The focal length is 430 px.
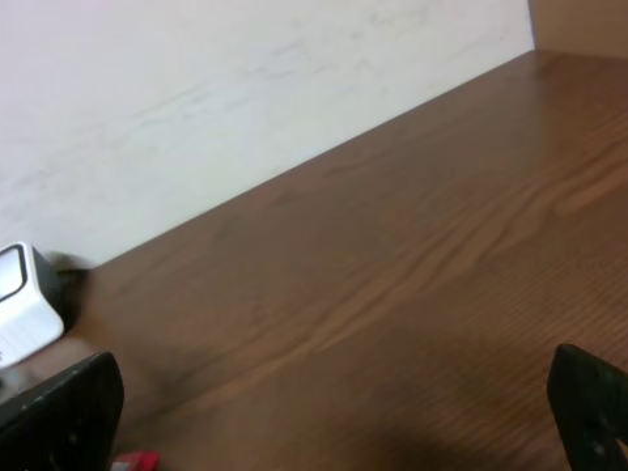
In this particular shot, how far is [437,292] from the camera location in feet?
1.051

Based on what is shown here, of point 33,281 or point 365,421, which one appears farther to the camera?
point 33,281

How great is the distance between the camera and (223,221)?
0.560 meters

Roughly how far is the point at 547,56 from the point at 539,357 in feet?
1.736

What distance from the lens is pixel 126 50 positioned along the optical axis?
49.8cm

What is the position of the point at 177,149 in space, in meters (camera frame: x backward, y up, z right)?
(-0.562, 0.112, -0.179)

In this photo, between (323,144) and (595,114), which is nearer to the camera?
(595,114)

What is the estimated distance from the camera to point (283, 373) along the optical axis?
1.029 feet

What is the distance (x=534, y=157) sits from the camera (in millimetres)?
414

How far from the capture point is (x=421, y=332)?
0.295 m

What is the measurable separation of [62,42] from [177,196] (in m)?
0.218

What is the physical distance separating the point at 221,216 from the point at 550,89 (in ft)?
1.485

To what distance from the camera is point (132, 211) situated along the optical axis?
581mm

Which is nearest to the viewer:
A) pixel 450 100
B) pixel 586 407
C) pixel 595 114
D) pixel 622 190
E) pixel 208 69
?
pixel 586 407

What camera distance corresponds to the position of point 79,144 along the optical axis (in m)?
0.527

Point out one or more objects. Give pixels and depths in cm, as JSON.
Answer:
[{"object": "scanner", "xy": [9, 308], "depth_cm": 44.8}]

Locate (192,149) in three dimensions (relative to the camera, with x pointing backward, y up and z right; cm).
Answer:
(-56.8, 11.3, -16.0)

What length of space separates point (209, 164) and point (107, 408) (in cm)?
51.9
